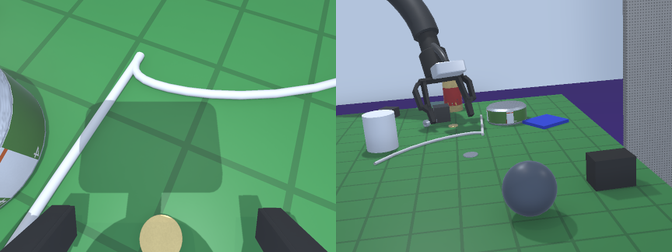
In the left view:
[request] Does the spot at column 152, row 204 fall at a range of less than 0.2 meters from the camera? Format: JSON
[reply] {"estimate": true}
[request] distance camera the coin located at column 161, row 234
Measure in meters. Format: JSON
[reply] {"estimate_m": 0.095}
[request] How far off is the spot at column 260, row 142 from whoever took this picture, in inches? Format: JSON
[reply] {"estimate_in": 4.5}
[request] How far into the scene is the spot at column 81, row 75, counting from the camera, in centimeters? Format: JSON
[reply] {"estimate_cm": 13.0}
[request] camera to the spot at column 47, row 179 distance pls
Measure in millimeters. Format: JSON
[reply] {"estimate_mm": 105}
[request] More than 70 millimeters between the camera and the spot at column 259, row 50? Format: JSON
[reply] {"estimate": true}
